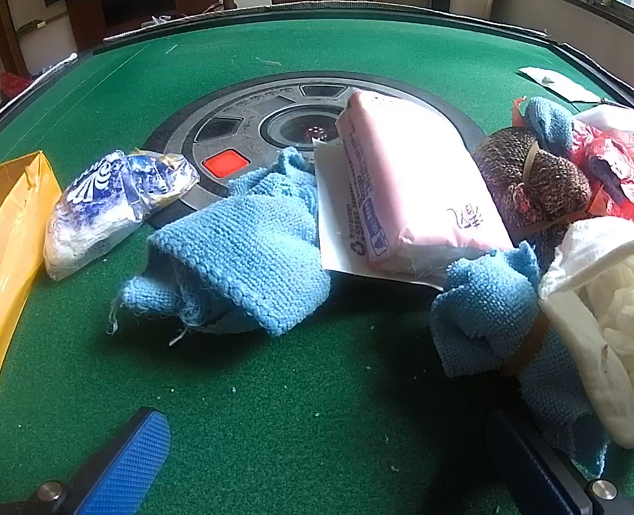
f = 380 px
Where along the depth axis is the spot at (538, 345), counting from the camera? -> I'd estimate 94 mm.
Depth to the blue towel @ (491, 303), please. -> I'd estimate 98 mm.
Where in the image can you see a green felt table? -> (320, 388)
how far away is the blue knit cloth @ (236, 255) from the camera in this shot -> I'd say 104 mm.
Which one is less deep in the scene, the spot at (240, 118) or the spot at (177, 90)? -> The spot at (240, 118) is the nearer one.
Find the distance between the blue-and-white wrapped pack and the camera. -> About 154 mm from the camera.
